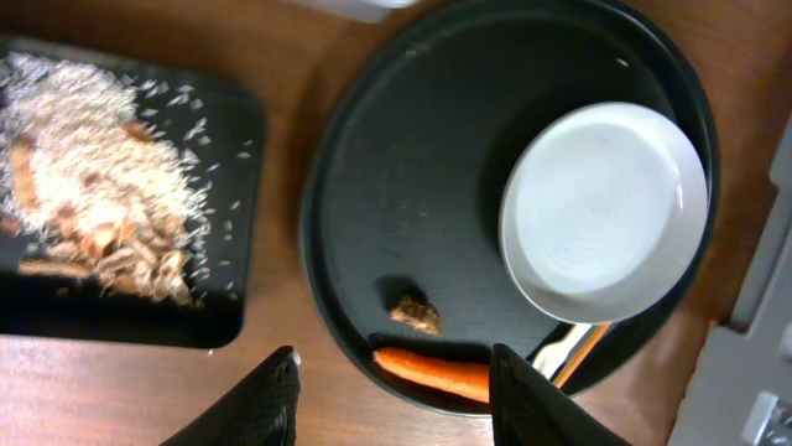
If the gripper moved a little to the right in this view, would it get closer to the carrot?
Yes.
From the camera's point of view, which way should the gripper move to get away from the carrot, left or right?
Left.
